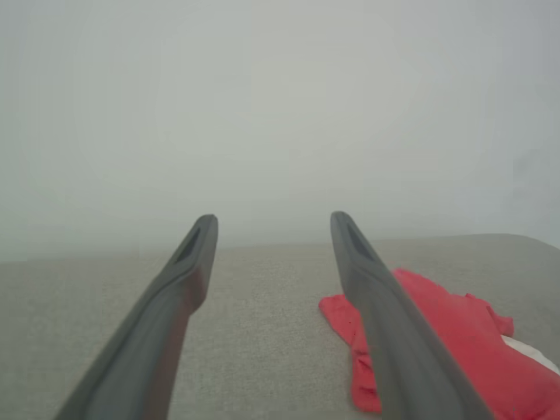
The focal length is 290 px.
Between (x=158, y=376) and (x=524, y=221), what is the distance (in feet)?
3.490

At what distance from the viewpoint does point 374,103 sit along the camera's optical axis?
55.5 cm

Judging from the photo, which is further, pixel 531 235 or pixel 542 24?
pixel 531 235

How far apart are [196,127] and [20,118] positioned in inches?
10.70

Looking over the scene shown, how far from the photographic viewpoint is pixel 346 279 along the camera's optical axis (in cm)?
8.5

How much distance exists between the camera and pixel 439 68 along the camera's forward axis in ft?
1.822

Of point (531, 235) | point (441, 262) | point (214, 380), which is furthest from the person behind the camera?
point (531, 235)

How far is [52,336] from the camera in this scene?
0.913 ft

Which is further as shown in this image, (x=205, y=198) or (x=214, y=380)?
(x=205, y=198)

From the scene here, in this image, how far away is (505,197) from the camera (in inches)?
29.57

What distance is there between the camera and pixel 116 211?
0.540 m

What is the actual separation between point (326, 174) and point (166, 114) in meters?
0.324

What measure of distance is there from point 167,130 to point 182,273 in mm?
480

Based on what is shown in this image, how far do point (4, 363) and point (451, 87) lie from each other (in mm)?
793

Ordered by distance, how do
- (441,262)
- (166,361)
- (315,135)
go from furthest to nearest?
(315,135) > (441,262) > (166,361)

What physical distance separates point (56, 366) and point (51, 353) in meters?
0.019

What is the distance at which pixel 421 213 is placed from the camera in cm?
70.2

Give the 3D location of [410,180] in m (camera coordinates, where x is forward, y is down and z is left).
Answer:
(0.653, -0.069, -0.301)

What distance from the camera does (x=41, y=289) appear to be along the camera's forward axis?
0.339 meters

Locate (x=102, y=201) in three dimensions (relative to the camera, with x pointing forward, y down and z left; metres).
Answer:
(0.527, -0.016, 0.325)

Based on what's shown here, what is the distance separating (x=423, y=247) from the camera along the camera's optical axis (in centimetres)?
49.1

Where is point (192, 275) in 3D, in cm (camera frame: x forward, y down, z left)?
(7.8, 1.8, 2.4)

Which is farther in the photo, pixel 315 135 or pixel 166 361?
pixel 315 135
